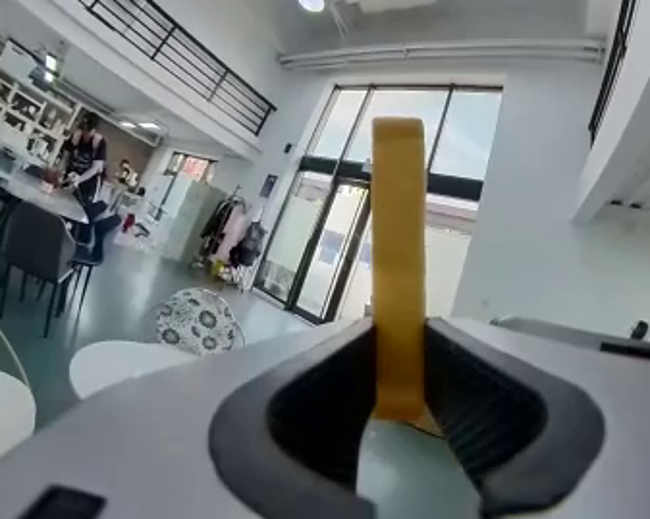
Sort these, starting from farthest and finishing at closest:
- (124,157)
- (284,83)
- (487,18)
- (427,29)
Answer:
1. (124,157)
2. (284,83)
3. (427,29)
4. (487,18)

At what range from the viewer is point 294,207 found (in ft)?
16.495

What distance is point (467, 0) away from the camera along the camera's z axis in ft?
9.523

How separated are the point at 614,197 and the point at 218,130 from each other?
5689mm

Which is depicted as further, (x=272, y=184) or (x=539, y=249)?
(x=272, y=184)

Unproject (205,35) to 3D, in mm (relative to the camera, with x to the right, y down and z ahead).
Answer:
(-2269, -3647, 4037)

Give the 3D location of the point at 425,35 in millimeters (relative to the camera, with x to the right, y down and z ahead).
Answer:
(1497, -3519, 3538)

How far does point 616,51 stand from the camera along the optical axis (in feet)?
3.951

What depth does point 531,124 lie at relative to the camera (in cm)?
274.3

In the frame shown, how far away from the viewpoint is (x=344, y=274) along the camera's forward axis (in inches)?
169.10

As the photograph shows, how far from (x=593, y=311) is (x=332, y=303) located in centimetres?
323.3

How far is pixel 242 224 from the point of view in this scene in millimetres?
4785

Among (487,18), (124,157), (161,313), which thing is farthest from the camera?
(124,157)

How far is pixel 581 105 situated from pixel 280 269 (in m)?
4.991

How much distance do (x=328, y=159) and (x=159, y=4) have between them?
3.822 m

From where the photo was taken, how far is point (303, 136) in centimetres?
488.5

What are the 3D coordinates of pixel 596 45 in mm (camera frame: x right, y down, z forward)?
(3233, -2420, 1905)

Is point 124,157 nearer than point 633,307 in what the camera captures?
No

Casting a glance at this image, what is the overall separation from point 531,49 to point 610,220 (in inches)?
96.53

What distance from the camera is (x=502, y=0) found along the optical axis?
8.562 ft

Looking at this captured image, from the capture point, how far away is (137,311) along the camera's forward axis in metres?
2.705

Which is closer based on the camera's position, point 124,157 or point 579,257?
point 579,257

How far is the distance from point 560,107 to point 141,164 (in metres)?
9.349
